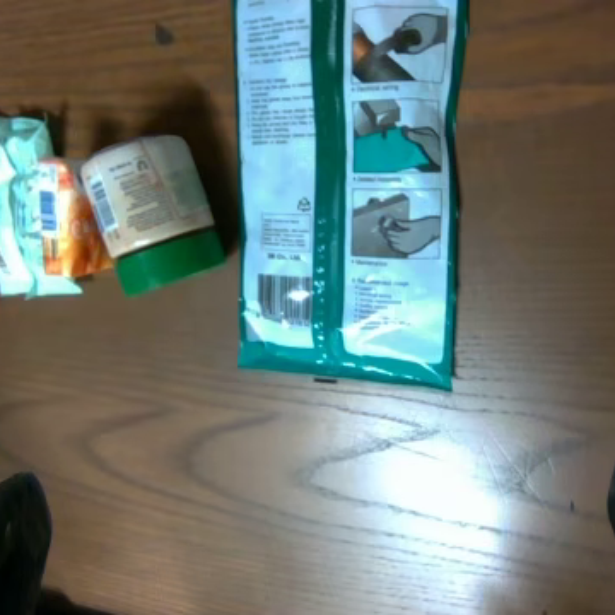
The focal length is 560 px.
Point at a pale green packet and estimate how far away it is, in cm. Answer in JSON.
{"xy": [9, 139], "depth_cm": 38.2}
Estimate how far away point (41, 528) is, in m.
0.095
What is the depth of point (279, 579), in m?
0.415
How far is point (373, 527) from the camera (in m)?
0.378
